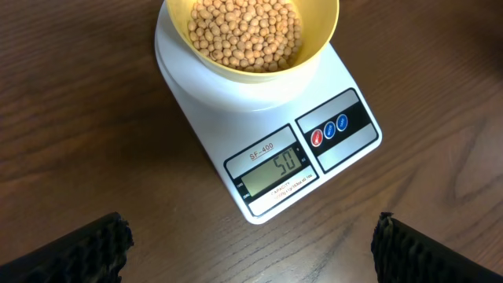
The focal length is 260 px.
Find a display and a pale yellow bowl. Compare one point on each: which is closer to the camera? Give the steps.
Display: at (281, 165), depth ~ 22.0 cm
Pale yellow bowl: at (324, 15), depth ~ 18.9 cm
Depths: 18.9 < 22.0
Closer: pale yellow bowl
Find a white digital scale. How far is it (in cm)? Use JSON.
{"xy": [280, 146], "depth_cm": 22.1}
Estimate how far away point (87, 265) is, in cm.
7.4
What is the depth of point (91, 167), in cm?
21.7
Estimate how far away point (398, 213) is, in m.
0.25
